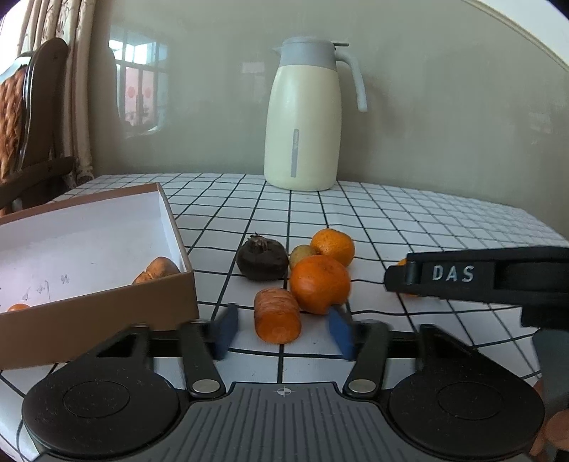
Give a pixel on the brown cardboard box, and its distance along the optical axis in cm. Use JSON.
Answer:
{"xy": [107, 306], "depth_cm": 11.7}

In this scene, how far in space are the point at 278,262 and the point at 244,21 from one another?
0.541 m

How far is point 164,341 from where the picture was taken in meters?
0.082

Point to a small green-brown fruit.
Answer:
(301,255)

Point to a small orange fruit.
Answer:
(18, 307)

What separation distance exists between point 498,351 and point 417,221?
249mm

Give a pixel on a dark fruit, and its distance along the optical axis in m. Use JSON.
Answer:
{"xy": [262, 259], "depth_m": 0.205}

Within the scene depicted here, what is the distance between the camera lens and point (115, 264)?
21.2 centimetres

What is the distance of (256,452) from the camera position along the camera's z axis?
40 millimetres

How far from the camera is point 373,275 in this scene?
230mm

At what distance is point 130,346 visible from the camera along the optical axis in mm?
78

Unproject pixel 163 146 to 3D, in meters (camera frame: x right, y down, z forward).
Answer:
(-0.281, -0.231, 0.542)

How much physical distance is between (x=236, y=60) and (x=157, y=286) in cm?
52.8

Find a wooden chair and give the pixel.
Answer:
(32,121)

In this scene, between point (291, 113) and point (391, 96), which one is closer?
point (291, 113)

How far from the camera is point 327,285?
164 mm

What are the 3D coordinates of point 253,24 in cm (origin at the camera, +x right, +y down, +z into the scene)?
(-6.4, -47.0, 41.5)

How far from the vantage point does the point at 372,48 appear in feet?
1.397

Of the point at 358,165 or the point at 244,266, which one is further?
the point at 358,165

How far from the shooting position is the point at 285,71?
1.208ft

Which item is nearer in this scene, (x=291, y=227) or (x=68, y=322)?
(x=68, y=322)

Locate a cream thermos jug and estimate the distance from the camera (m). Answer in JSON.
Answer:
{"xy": [304, 117], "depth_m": 0.386}

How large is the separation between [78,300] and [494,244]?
473 millimetres
